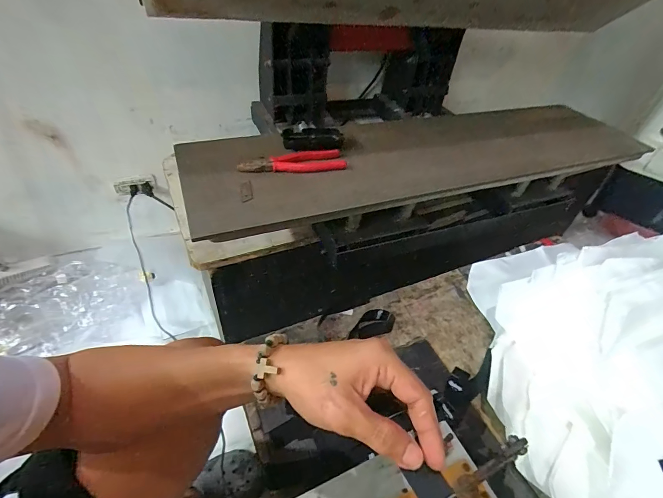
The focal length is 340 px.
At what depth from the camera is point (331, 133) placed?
0.644 meters

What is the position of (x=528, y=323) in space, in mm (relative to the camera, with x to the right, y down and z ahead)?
(295, 112, 516)

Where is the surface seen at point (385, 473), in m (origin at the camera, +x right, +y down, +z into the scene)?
(0.050, 0.210, 0.323)

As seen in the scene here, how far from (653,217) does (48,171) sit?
6.128ft

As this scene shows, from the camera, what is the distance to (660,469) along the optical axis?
37.2cm

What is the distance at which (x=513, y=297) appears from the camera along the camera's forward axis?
21.70 inches

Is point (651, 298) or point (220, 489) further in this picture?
point (220, 489)

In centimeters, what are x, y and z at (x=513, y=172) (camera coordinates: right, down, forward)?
(34.4, -14.4, 65.0)

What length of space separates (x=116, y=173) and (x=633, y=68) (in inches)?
86.15

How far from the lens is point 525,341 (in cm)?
50.2

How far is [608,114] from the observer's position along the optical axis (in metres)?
1.764

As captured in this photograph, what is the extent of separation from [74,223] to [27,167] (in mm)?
189

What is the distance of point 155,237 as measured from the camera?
1173mm

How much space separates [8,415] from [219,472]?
54.0 cm

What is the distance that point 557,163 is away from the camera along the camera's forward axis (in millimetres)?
692

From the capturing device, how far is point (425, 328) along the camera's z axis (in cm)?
58.8

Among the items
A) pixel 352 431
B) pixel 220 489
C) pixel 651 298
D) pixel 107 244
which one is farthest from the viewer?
pixel 107 244

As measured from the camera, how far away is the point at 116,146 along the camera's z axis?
951mm

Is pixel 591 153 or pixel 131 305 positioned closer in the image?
pixel 591 153

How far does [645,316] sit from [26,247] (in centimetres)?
144.9

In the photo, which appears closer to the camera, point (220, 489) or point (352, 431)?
point (352, 431)

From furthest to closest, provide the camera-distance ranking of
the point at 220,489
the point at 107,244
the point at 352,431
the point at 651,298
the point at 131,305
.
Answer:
the point at 107,244, the point at 131,305, the point at 220,489, the point at 651,298, the point at 352,431

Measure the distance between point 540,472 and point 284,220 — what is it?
1.512ft
